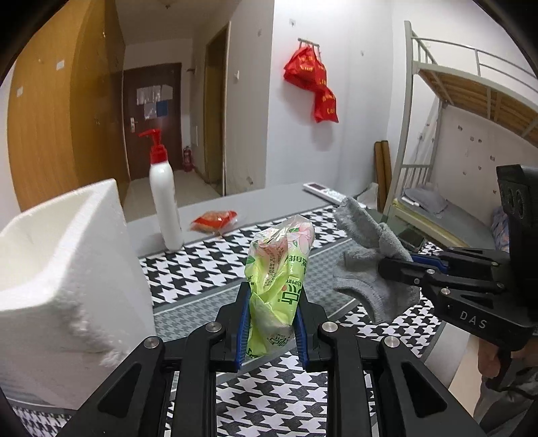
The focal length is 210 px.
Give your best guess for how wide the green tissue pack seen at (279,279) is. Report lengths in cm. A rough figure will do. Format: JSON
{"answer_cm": 3}

